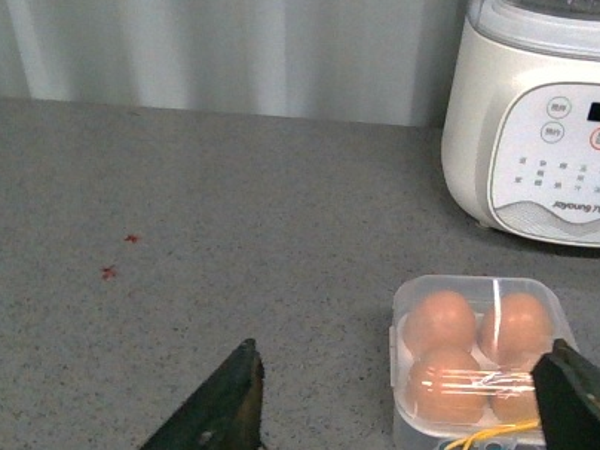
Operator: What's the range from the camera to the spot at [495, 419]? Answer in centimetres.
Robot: around 29.5 cm
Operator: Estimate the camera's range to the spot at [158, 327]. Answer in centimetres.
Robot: around 40.6 cm
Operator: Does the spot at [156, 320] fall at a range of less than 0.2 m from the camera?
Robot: nope
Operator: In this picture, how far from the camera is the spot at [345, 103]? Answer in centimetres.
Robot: around 71.1 cm
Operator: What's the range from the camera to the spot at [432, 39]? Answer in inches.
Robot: around 26.0 in
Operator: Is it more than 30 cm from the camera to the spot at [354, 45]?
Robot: yep
